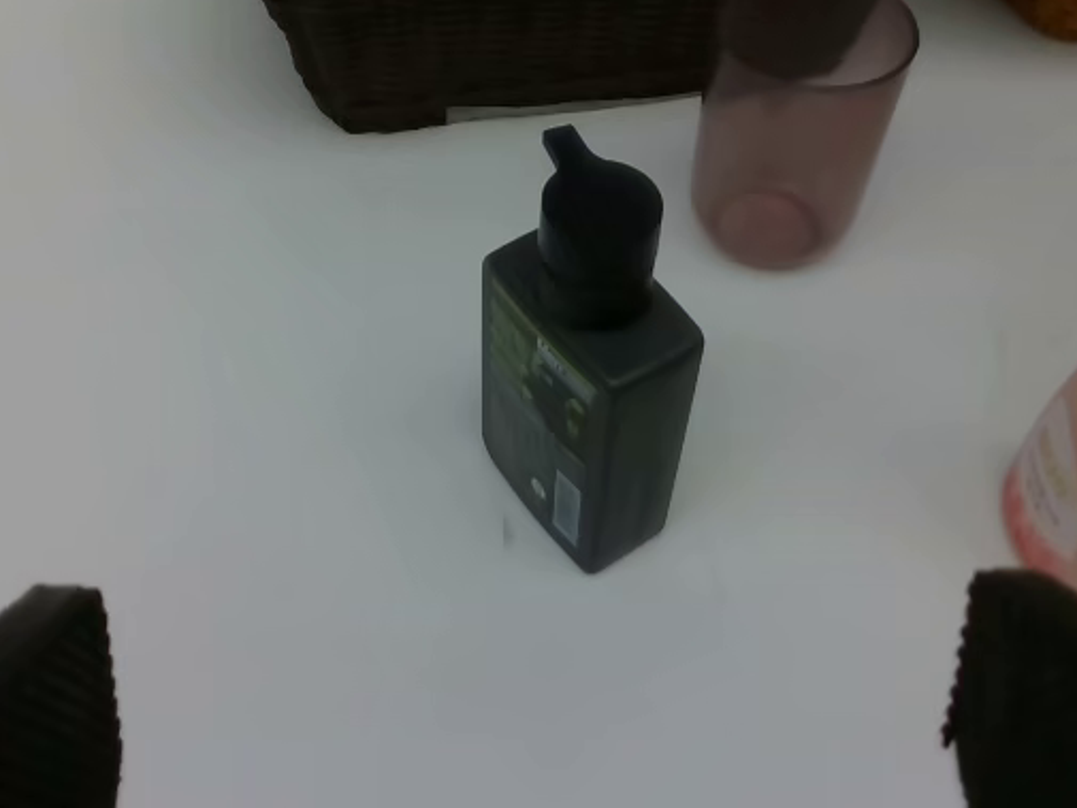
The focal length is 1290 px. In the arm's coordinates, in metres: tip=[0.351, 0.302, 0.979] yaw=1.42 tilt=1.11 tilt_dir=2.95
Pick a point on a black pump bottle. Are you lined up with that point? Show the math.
Black pump bottle: pixel (587, 389)
Spot straight below the gripper: below the picture
Offset right in the picture ≈ 0.034 m
Offset up in the picture ≈ 0.147 m
Picture right, in the arm's axes = (cos(yaw), sin(yaw)) = (cos(1.42), sin(1.42)) = (0.150, 0.989)
Picture up, in the arm's axes = (-sin(yaw), cos(yaw)) = (-0.989, 0.150)
Move = offset right · picture right + offset up · picture up = 0.034 · (0.150, 0.989) + 0.147 · (-0.989, 0.150) = (-0.140, 0.056) m
Goal = tip + move = (0.351, 0.302) + (-0.140, 0.056) = (0.211, 0.358) m
Distance to move = √((-0.140)² + 0.056²) = 0.151 m
Lined up (within 0.02 m)? 0.151 ≥ 0.02, so no
